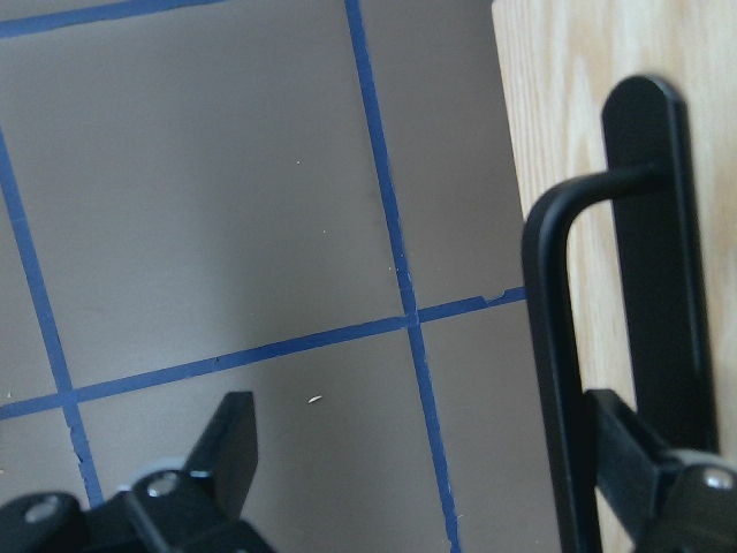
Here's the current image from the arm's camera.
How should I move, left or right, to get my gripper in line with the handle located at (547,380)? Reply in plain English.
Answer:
From the hand's current position, the handle located at (547,380) is to the right.
